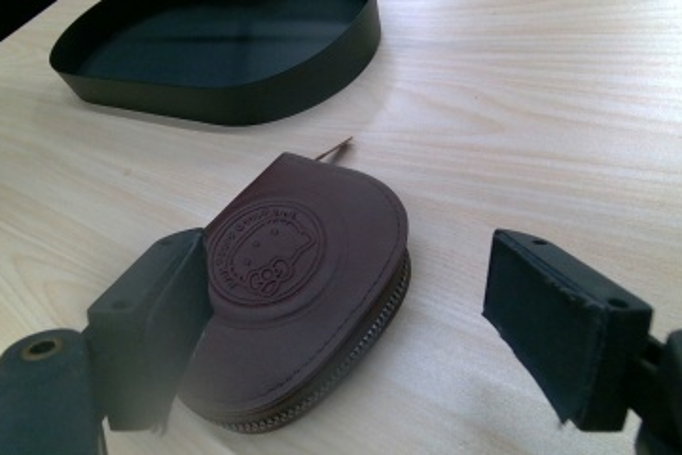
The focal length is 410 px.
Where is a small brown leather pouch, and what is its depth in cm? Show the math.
Pixel: (307, 260)
Endpoints: (279, 426), (322, 164)
Size in the image = sqrt((322 - 279)^2 + (426 - 164)^2) = 266 px
True size: about 10.3 cm
Distance = focal length * true size / size in the image = 410 * 10.3 / 266 = 15.9 cm
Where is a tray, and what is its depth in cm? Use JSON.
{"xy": [224, 61], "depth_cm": 30.8}
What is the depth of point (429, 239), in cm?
17.4
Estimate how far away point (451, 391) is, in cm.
13.8
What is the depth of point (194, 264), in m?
0.088
